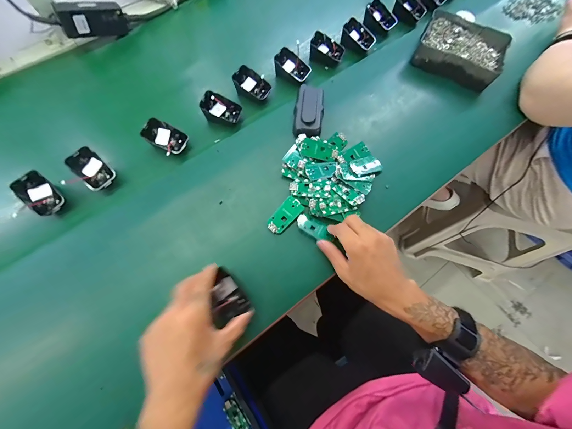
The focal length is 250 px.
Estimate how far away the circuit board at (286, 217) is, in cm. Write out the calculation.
Edge pixels: (299, 200), (271, 231)
Actual span ≈ 6.6 cm
Span in the image = √((299 − 271)² + (231 − 200)²) = 42 px
Depth = focal length × actual span ÷ span in the image = 250 × 6.6 ÷ 42 = 39.3 cm
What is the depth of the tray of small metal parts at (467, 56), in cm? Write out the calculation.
Edge pixels: (421, 35), (502, 68)
Actual span ≈ 17.8 cm
Span in the image = √((502 − 421)² + (68 − 35)²) = 87 px
Depth = focal length × actual span ÷ span in the image = 250 × 17.8 ÷ 87 = 51.1 cm
